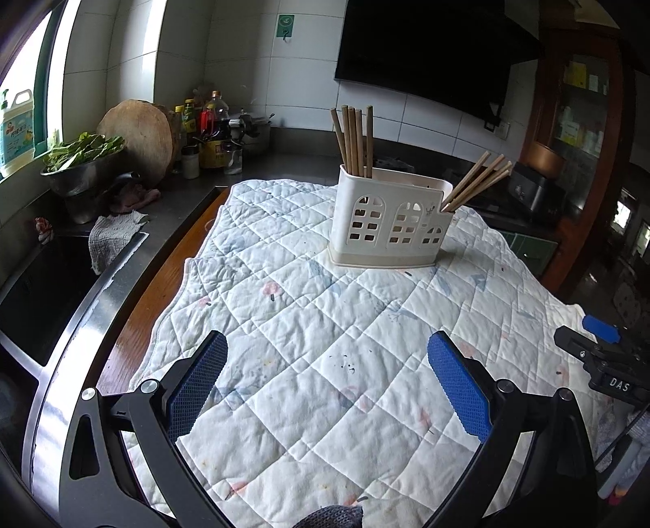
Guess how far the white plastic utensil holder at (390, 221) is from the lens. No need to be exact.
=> 35 centimetres
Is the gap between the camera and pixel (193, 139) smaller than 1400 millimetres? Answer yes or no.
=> yes
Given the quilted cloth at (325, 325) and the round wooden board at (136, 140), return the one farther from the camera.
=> the round wooden board
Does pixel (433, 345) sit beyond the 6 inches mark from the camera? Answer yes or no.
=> no
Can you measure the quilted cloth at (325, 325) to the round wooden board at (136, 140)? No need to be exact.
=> 72 centimetres
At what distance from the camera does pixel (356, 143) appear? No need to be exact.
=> 27 centimetres
